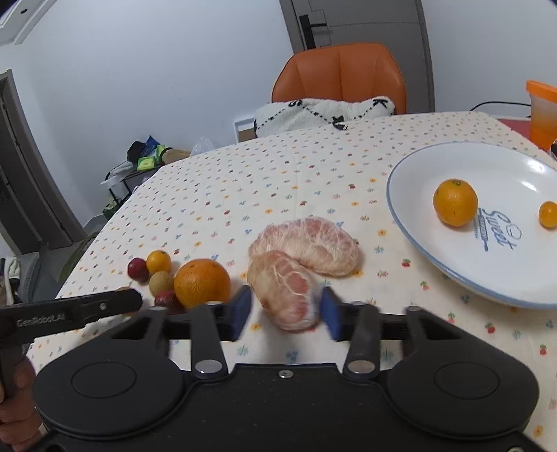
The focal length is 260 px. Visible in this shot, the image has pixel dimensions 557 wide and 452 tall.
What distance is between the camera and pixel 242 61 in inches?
53.97

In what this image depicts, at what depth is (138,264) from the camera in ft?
0.730

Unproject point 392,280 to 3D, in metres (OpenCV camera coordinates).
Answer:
(0.074, 0.035, 0.168)

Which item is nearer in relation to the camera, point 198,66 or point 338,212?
point 338,212

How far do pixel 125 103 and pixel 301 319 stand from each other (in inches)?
82.40

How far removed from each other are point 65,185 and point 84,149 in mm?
602

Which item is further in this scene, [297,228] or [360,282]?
[297,228]

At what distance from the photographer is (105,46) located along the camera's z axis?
1202 mm

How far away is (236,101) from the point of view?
5.056ft

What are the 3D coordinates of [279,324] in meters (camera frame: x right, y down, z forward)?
(-0.004, 0.058, 0.151)

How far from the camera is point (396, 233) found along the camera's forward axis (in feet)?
0.661

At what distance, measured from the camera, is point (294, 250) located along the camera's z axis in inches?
7.89

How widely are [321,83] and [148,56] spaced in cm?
136.6

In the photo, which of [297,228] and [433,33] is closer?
[297,228]

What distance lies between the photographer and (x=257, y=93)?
1503mm

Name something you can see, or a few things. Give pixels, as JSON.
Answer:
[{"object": "small kumquat", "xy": [548, 215]}, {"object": "glossy white plate", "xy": [411, 223]}]

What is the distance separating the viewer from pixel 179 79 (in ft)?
4.715

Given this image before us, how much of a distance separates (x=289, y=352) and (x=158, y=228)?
9.50 inches
